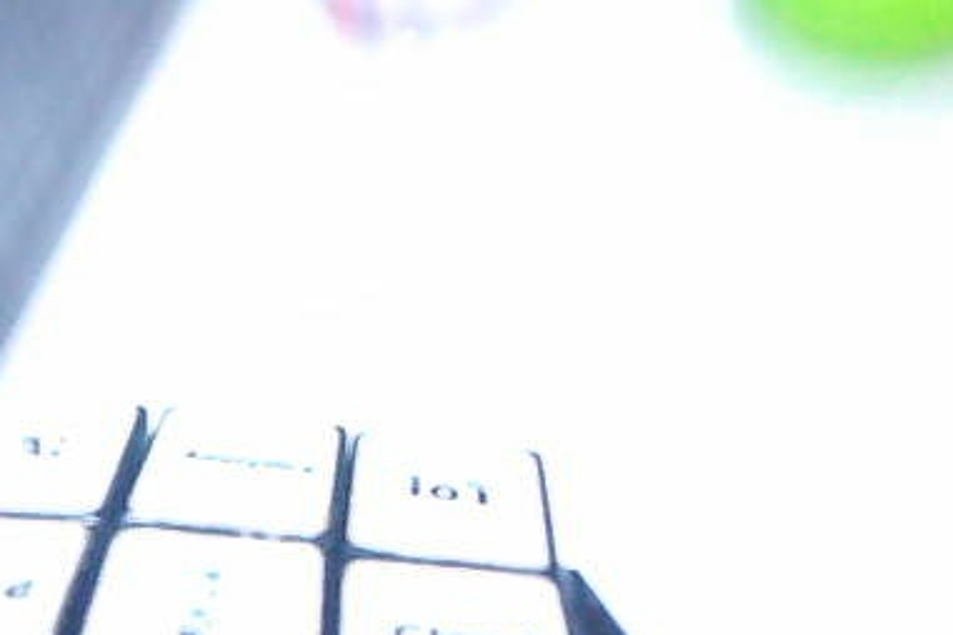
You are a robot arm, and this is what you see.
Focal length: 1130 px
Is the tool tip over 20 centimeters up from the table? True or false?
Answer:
false
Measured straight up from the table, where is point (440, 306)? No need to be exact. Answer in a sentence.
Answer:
Its height is 0 centimeters.
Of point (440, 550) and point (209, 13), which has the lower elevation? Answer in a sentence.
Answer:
Point (209, 13) is lower.
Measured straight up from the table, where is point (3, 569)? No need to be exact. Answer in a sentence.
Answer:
It's 16 centimeters up.
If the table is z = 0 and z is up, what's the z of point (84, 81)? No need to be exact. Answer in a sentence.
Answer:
Its height is 2 centimeters.
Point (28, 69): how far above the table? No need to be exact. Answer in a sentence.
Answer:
It's 2 centimeters up.
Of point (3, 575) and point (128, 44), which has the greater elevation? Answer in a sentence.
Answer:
Point (3, 575) is higher.
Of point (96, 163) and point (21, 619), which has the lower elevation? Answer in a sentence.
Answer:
It's point (96, 163).
